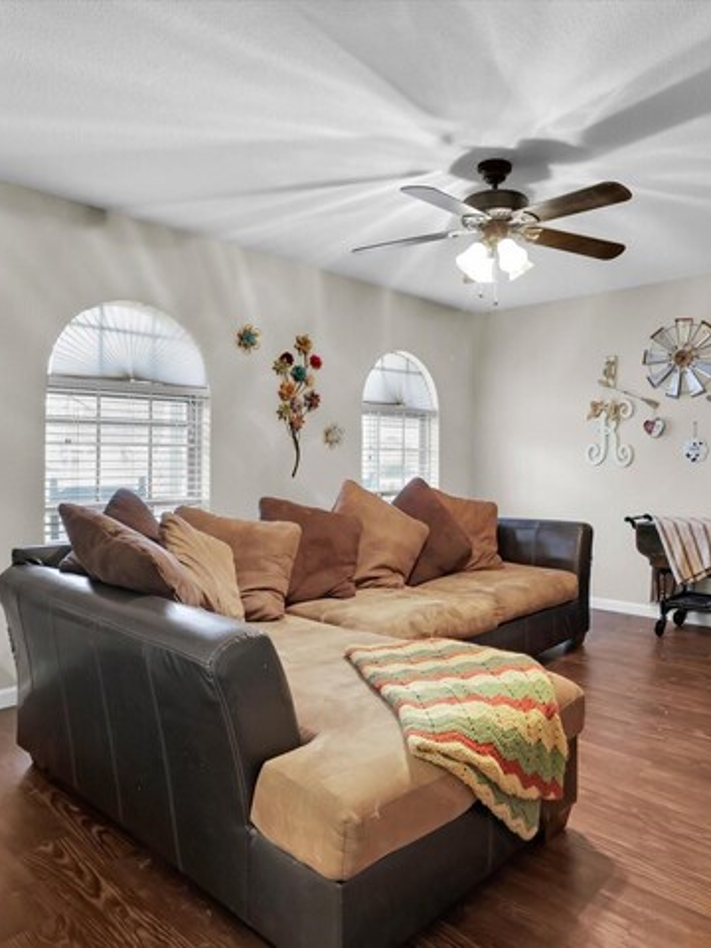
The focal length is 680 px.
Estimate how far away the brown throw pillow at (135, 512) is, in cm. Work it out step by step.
Edges: (106, 505), (160, 535)
Physical size ≈ 23.9 cm
Apparent size = sqrt((160 - 106)^2 + (535 - 505)^2) = 62 px
Depth = focal length * physical size / apparent size = 680 * 23.9 / 62 = 262.1 cm
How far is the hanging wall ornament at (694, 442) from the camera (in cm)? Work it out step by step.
Edges: (692, 422), (708, 457)
Physical size ≈ 26.9 cm
Apparent size = sqrt((708 - 692)^2 + (457 - 422)^2) = 38 px
Depth = focal length * physical size / apparent size = 680 * 26.9 / 38 = 481.4 cm
